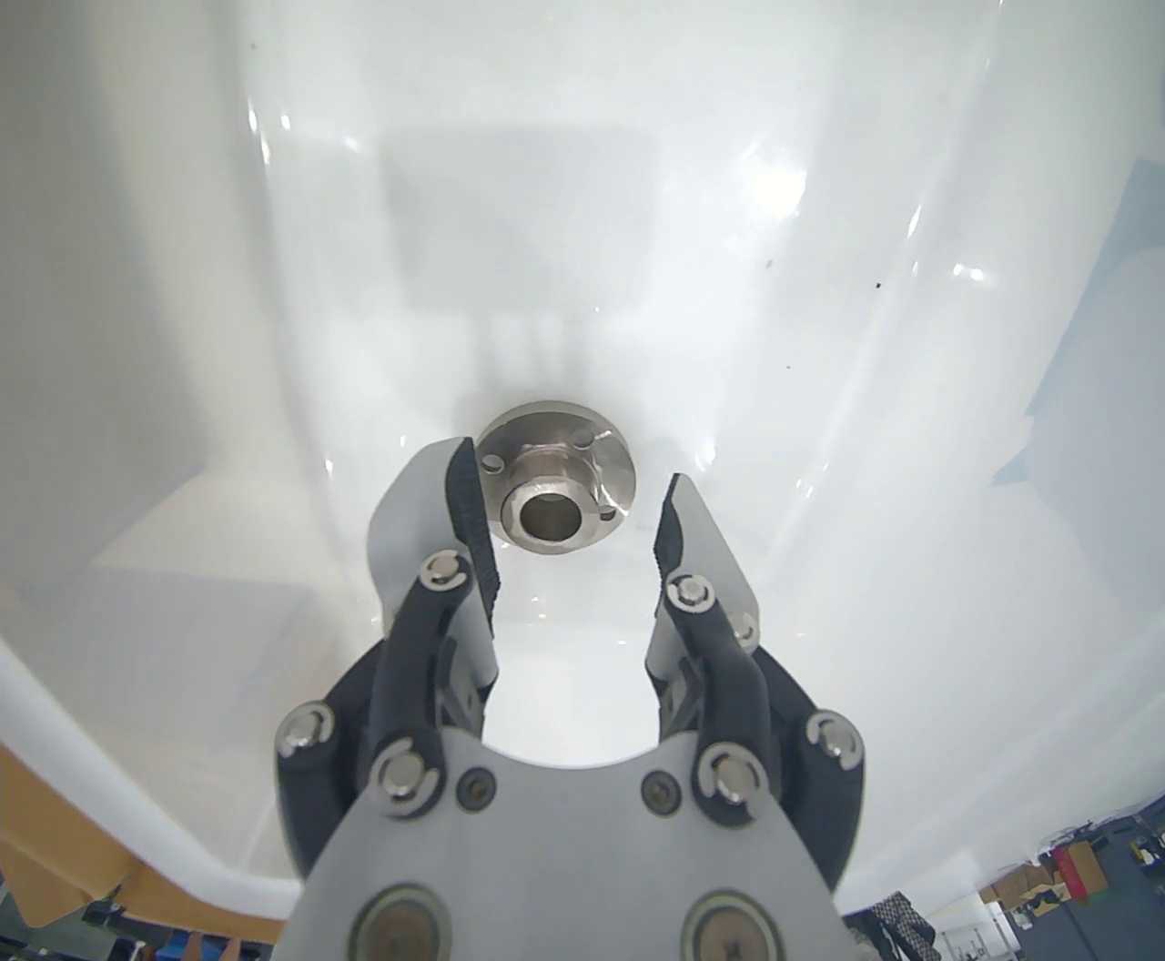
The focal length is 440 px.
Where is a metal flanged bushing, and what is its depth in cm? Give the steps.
Pixel: (556, 465)
Opposite edges: (545, 402), (570, 552)
Span in the image = sqrt((570 - 545)**2 + (552 - 402)**2) = 152 px
Real span ~ 4.6 cm
Distance from the camera = focal length * real span / span in the image = 440 * 4.6 / 152 = 13.3 cm
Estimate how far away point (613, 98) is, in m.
0.10
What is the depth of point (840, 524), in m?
0.16
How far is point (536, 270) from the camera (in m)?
0.12
